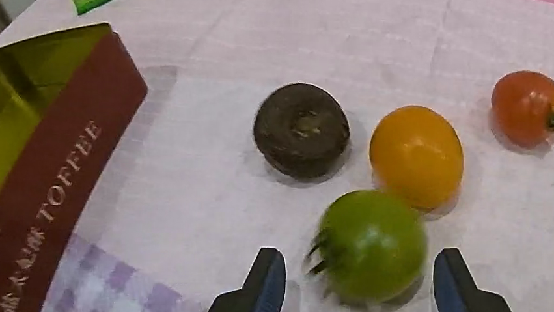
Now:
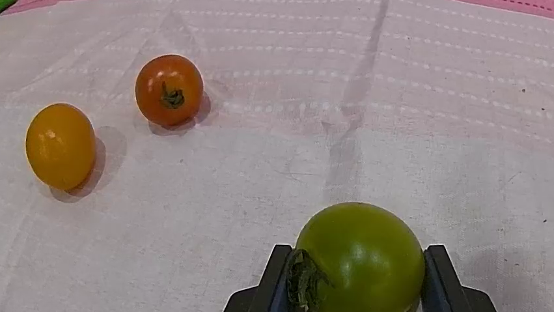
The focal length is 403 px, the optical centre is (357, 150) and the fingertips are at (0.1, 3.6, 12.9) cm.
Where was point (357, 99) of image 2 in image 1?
out of view
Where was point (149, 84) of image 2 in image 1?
[524, 102]
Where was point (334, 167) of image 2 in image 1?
out of view
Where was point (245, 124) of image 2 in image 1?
out of view
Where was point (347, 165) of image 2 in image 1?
out of view
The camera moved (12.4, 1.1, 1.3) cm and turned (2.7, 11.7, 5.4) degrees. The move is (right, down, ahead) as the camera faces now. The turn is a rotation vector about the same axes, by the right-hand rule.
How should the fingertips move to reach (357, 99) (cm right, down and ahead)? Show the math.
Same point in image 1: out of view, so can't triangulate
Estimated depth ~ 17.5 cm
Right of the camera = (x - centre x) * depth / focal length = (357 - 357) * 17.5 / 403 = 0.0 cm
Down from the camera = (y - centre y) * depth / focal length = (99 - 150) * 17.5 / 403 = -2.2 cm
Offset = (right, down, depth) - fingertips = (0.0, -2.2, 17.5) - (0.1, 3.6, 12.9) = (-0.1, -5.8, 4.6) cm
Would closing now pinch that exact spot? no
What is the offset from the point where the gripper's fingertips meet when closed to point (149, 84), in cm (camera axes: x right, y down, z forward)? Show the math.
Same point in image 1: (524, 102)
Lens distortion: too large to triangulate
Estimated depth ~ 15.1 cm
Right of the camera ~ -8.7 cm
Down from the camera ~ -2.8 cm
Offset = (right, down, depth) - fingertips = (-8.7, -2.8, 15.1) - (0.1, 3.6, 12.9) = (-8.8, -6.4, 2.2) cm
Would closing now pinch that exact spot? no
